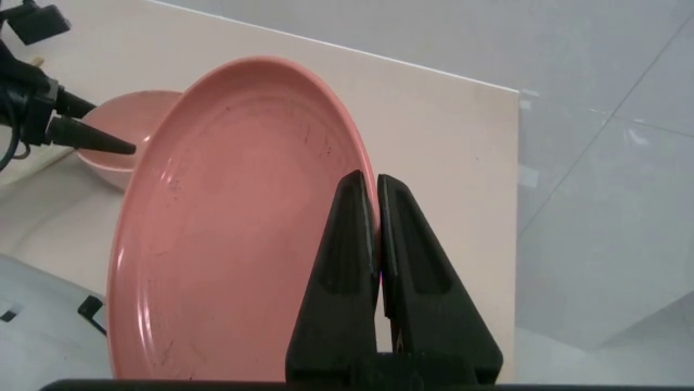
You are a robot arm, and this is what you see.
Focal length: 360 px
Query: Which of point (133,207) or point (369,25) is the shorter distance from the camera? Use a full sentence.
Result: When point (133,207) and point (369,25) are compared by distance to the camera, the closer is point (133,207).
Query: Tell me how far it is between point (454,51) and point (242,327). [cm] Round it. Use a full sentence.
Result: The real-world distance between point (454,51) and point (242,327) is approximately 65 cm.
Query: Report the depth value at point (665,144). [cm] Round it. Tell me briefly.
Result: The picture puts point (665,144) at a depth of 66 cm.
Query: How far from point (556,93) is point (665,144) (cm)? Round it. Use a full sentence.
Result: The direct distance between point (665,144) and point (556,93) works out to 23 cm.
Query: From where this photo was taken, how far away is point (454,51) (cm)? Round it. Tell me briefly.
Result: Looking through the camera, point (454,51) is about 67 cm away.
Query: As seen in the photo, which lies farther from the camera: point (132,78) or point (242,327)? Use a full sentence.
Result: Comparing point (132,78) with point (242,327), the object at greater depth is point (132,78).
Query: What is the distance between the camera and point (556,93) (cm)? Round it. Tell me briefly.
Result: The distance from the camera to point (556,93) is 66 cm.
